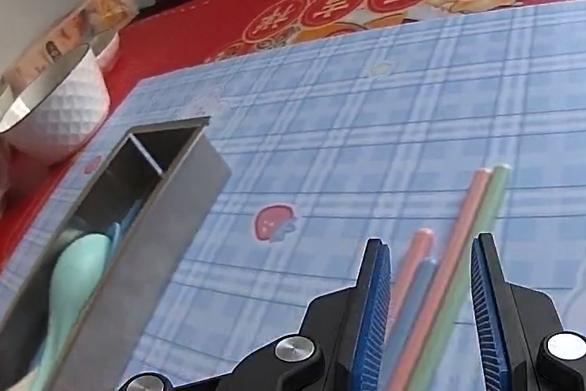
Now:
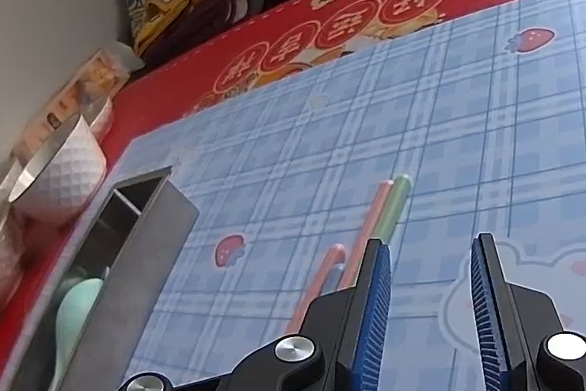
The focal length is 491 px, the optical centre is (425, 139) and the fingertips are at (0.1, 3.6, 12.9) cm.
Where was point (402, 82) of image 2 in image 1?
[484, 62]
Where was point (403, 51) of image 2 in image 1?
[480, 30]
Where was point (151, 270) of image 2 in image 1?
[176, 235]
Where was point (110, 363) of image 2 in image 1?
[119, 340]
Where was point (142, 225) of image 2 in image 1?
[171, 182]
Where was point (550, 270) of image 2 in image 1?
out of view
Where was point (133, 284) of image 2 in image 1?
[153, 249]
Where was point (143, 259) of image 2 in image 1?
[168, 222]
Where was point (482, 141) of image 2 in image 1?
out of view
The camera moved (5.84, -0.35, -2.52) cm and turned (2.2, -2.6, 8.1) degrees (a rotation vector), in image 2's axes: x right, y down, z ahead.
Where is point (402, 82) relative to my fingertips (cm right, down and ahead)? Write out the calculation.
Same point in image 1: (484, 62)
Lens distortion: small
With the camera's turn undone = (484, 62) rotated by (-2.2, 2.6, -8.1) degrees = (496, 72)
Disparity in x = 496 − 402 = 94 px
Pixels from centre = 496 − 425 = 71 px
Depth = (focal length × move right − pixels from centre × move ahead) ÷ disparity = (491 × 5.84 − 71 × (-2.52)) ÷ 94 = (2867.44 − (-178.92)) ÷ 94 = 3046.36 ÷ 94 = 32.4 cm
Right of the camera = (x − centre x) × depth ÷ focal length = (402 − 425) × 32.4 ÷ 491 = -1.5 cm
Down from the camera = (y − centre y) × depth ÷ focal length = (82 − 139) × 32.4 ÷ 491 = -3.8 cm
Offset = (right, down, depth) − fingertips = (-1.5, -3.8, 32.4) − (0.1, 3.6, 12.9) = (-1.6, -7.4, 19.5) cm
Between the fingers? no
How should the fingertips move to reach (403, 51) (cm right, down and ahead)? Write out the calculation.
Same point in image 1: (480, 30)
Lens distortion: small
With the camera's turn undone = (480, 30) rotated by (-2.2, 2.6, -8.1) degrees = (487, 41)
Disparity in x = 487 − 403 = 84 px
Pixels from centre = 487 − 425 = 62 px
Depth = (focal length × move right − pixels from centre × move ahead) ÷ disparity = (491 × 5.84 − 62 × (-2.52)) ÷ 84 = (2867.44 − (-156.24)) ÷ 84 = 3023.68 ÷ 84 = 36.0 cm
Right of the camera = (x − centre x) × depth ÷ focal length = (403 − 425) × 36.0 ÷ 491 = -1.6 cm
Down from the camera = (y − centre y) × depth ÷ focal length = (51 − 139) × 36.0 ÷ 491 = -6.5 cm
Offset = (right, down, depth) − fingertips = (-1.6, -6.5, 36.0) − (0.1, 3.6, 12.9) = (-1.7, -10.1, 23.1) cm
Between the fingers? no
